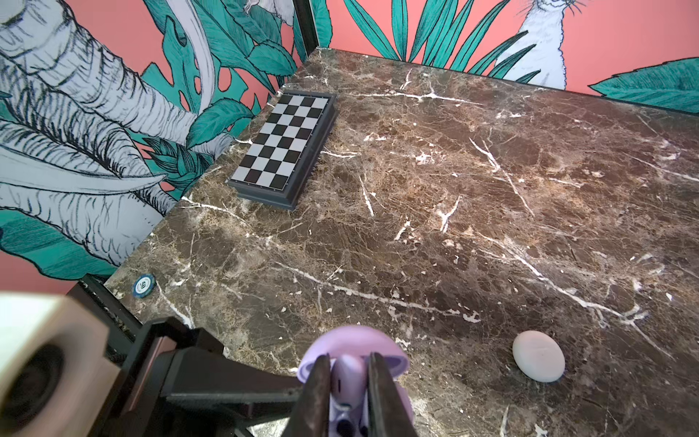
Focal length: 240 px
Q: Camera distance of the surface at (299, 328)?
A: 0.348 meters.
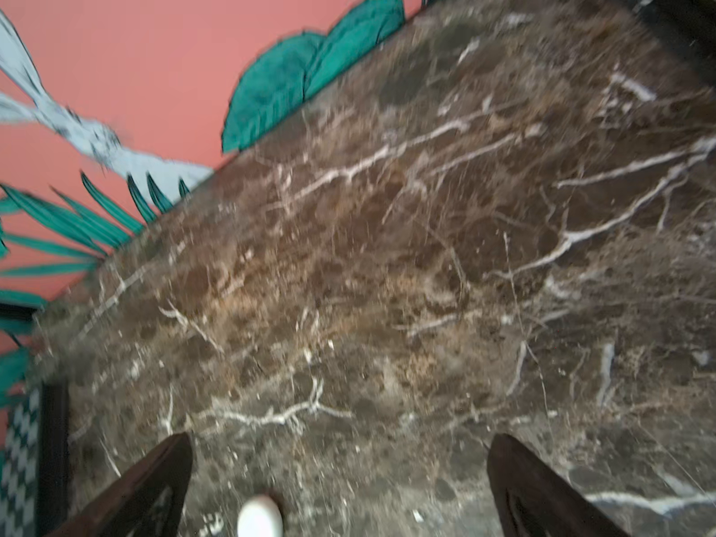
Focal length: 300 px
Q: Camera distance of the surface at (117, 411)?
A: 0.442 meters.
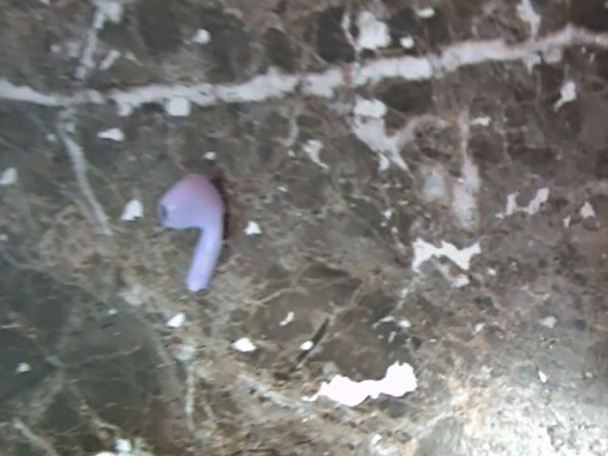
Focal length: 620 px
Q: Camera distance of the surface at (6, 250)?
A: 0.257 meters.
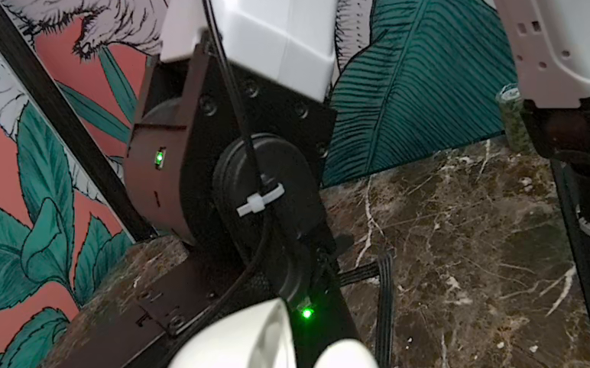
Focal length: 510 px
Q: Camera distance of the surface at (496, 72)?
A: 0.702 meters.
